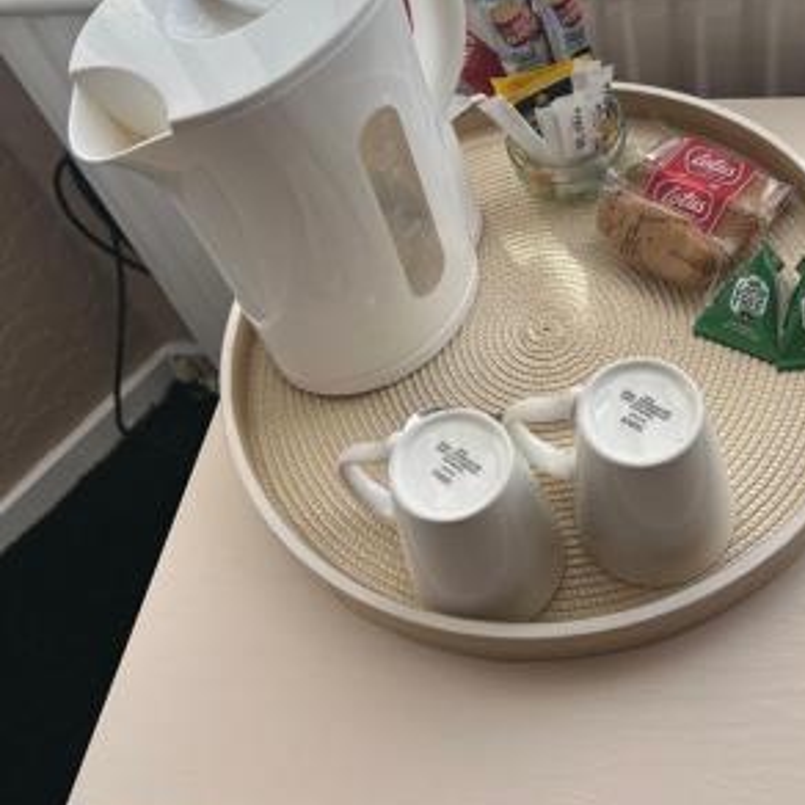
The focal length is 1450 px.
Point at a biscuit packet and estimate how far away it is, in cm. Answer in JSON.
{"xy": [690, 210], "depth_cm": 76.5}
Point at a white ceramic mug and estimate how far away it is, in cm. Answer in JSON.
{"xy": [638, 470], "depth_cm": 58.8}
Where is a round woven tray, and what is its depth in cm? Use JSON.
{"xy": [549, 351], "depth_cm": 74.9}
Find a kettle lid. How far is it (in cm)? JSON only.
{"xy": [238, 4], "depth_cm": 63.8}
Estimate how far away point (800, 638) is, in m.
0.646
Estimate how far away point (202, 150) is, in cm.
61.7
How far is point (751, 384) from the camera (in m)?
0.722
